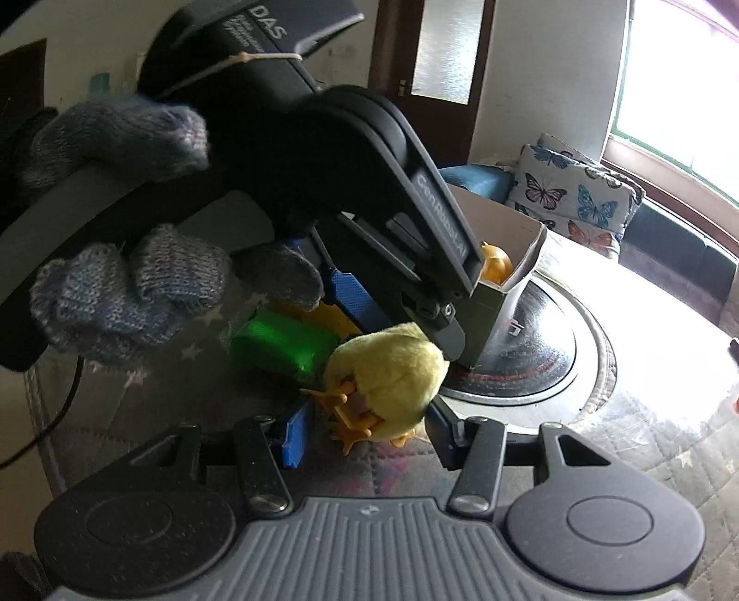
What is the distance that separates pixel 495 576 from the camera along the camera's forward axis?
3.7 centimetres

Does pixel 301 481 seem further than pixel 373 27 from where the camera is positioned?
No

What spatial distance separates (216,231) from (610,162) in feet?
8.048

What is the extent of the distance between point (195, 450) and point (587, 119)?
6.963ft

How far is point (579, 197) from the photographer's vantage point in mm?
1295

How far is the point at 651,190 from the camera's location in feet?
4.619

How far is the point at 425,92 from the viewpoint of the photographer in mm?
2183

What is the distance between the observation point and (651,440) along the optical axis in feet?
0.652

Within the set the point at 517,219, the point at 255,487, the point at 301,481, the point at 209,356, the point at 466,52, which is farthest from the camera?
the point at 466,52

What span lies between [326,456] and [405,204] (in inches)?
5.58

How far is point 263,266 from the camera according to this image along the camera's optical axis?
0.125 metres

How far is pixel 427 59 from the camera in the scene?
6.656 ft

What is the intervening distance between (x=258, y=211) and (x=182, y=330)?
170 mm

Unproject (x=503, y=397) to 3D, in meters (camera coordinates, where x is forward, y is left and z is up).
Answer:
(0.234, -0.098, -0.058)

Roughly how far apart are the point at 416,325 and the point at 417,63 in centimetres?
274.6

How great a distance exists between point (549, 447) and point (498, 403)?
164 mm

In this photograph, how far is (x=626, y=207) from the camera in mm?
1196

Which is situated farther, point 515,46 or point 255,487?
point 515,46

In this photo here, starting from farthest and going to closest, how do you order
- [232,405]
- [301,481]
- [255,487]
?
[232,405] > [301,481] > [255,487]

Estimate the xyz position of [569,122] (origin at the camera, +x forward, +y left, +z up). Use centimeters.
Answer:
(144.2, -111.4, 109.1)

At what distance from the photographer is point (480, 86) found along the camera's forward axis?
166.4 cm

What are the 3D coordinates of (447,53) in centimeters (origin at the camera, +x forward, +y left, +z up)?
(192.0, -57.1, 194.7)

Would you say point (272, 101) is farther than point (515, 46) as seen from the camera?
No
